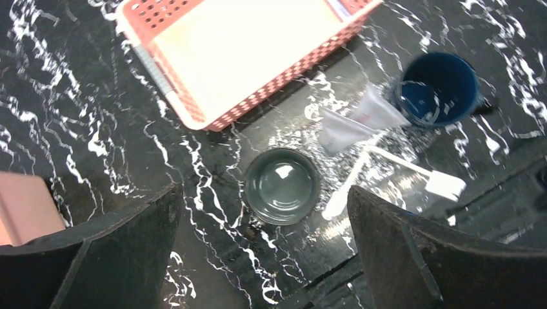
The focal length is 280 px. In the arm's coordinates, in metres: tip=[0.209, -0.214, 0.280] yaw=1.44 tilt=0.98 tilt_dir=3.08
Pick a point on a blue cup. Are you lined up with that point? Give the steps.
Blue cup: pixel (437, 96)
Going straight down, the gripper lands at: (284, 187)
Offset right in the image: about 0.214 m
Offset up in the image: about 0.128 m
Image right, in the arm's axes = (cos(yaw), sin(yaw)) = (cos(1.44), sin(1.44)) = (0.130, 0.991)
Image up, in the arm's axes = (-sin(yaw), cos(yaw)) = (-0.991, 0.130)
Move = offset right * image right + offset up * image up = 0.214 * (0.130, 0.991) + 0.128 * (-0.991, 0.130) = (-0.099, 0.229) m
Goal = tip + move = (0.209, -0.214) + (-0.099, 0.229) = (0.110, 0.015) m
Distance to move = sqrt((-0.099)^2 + 0.229^2) = 0.249 m
Lined up (within 0.02 m)? 0.249 >= 0.02, so no
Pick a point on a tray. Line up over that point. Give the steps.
Tray: pixel (222, 51)
Going straight down, the gripper lands at: (284, 187)
Offset right in the image: about -0.095 m
Offset up in the image: about 0.211 m
Image right, in the arm's axes = (cos(yaw), sin(yaw)) = (cos(1.44), sin(1.44)) = (0.130, 0.991)
Image up, in the arm's axes = (-sin(yaw), cos(yaw)) = (-0.991, 0.130)
Move = offset right * image right + offset up * image up = -0.095 * (0.130, 0.991) + 0.211 * (-0.991, 0.130) = (-0.221, -0.067) m
Goal = tip + move = (0.209, -0.214) + (-0.221, -0.067) = (-0.012, -0.281) m
Distance to move = sqrt((-0.221)^2 + (-0.067)^2) = 0.231 m
Lined up before moving (within 0.02 m)? 0.231 >= 0.02, so no
